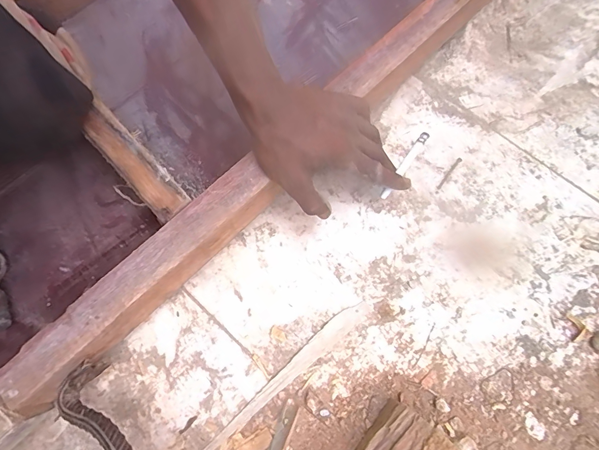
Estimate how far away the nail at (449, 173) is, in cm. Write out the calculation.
Edges: (460, 158), (436, 189)
Physical span ≈ 4.9 cm
Span in the image = √((460 − 436)² + (189 − 158)²) = 39 px
Focal length ≈ 350 px
Depth = focal length × physical span / span in the image = 350 × 4.9 / 39 = 44.0 cm
